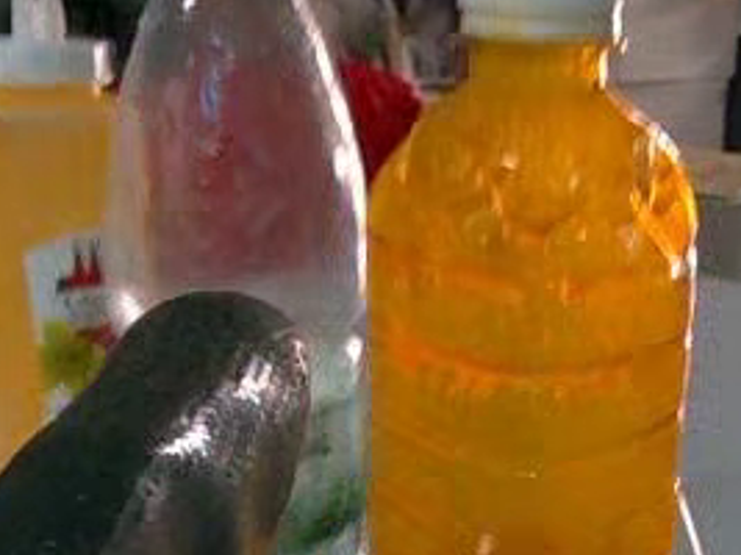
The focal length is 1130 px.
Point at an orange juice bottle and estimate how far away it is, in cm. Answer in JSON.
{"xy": [534, 217], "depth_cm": 18.3}
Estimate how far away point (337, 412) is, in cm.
25.8
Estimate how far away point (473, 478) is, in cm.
19.3
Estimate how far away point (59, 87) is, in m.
0.311
